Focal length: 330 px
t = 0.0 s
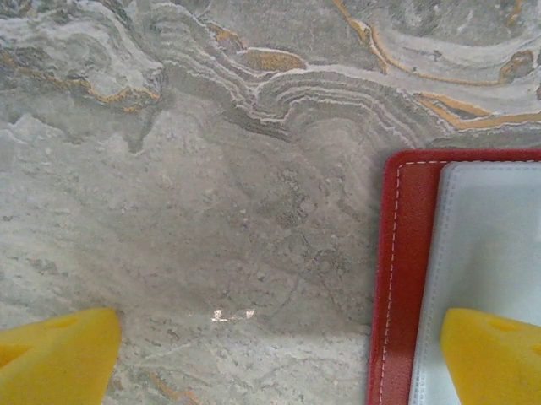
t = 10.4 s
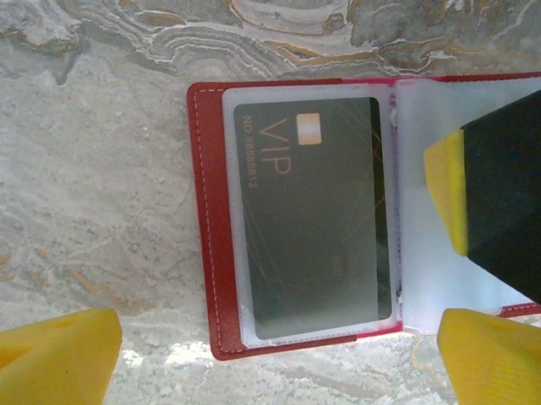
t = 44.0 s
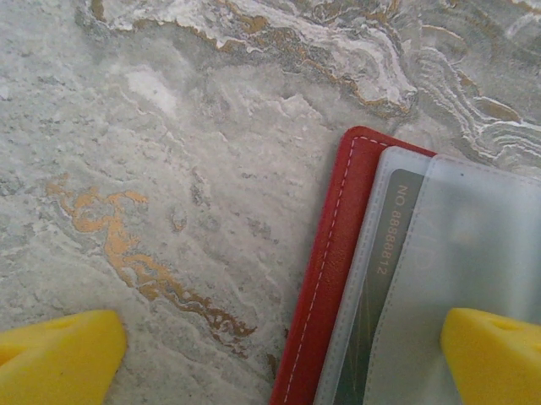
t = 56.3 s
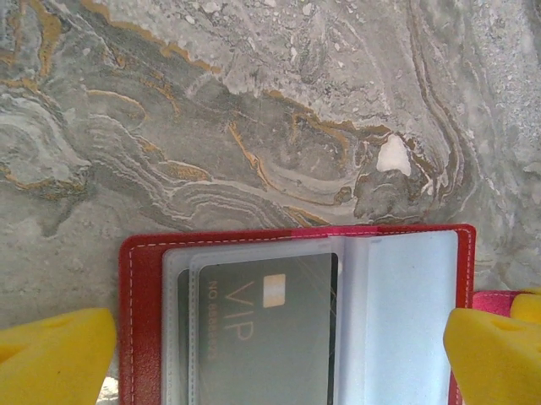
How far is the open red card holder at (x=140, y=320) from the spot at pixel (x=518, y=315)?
18.3 cm.

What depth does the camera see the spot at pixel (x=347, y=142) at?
13.8 cm.

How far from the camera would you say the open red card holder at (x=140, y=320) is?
9.9 cm.

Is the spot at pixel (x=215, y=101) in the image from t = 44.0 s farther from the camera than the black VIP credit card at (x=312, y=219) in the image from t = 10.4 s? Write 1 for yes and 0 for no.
0

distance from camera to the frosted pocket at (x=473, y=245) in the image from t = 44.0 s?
9.7 cm.

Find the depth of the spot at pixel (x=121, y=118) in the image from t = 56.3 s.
9.9 cm.

